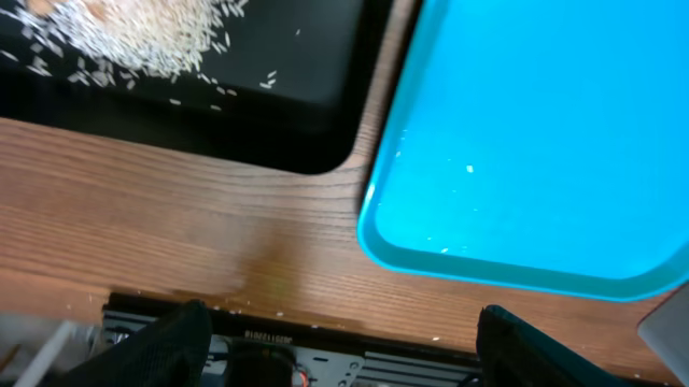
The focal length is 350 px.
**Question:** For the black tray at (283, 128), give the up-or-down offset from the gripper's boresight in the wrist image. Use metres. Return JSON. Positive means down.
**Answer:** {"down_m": -0.010}

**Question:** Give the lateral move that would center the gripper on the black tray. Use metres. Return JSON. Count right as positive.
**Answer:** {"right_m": -0.040}

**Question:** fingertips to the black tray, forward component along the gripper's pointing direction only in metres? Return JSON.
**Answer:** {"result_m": 0.154}

